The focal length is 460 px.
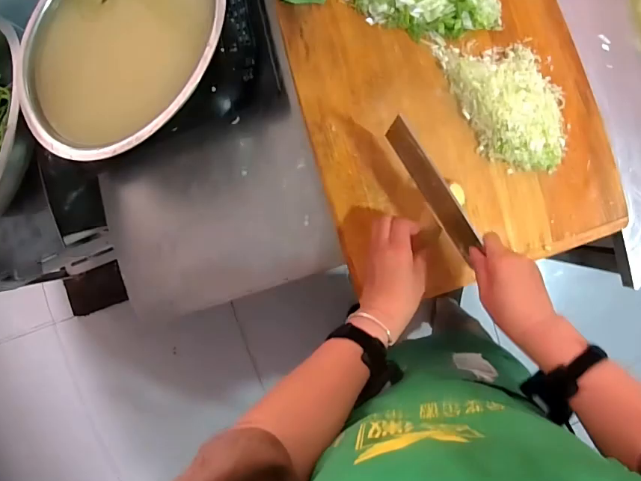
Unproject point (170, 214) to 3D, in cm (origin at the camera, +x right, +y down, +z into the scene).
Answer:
(-23.7, -3.9, 69.4)

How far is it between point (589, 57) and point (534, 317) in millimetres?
490

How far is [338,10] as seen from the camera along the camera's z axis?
2.084ft

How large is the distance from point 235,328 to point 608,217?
46.90 inches

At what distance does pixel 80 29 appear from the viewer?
0.547m

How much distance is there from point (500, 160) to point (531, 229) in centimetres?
11.1

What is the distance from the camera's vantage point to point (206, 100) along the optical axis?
0.640 metres

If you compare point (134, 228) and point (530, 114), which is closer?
point (530, 114)

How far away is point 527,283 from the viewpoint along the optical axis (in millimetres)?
455

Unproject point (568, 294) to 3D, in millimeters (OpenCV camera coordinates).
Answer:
(798, 182, 1339)

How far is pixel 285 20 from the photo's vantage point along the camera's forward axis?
64.2 centimetres

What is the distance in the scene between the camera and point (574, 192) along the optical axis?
601mm

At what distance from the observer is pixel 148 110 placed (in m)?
0.526

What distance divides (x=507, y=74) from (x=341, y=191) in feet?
0.948

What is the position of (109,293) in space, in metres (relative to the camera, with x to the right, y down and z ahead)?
(-0.764, 0.183, 1.514)

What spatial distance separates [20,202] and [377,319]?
24.42 inches

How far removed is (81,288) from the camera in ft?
4.986

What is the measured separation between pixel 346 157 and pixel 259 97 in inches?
6.60

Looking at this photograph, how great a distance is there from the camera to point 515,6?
594 millimetres
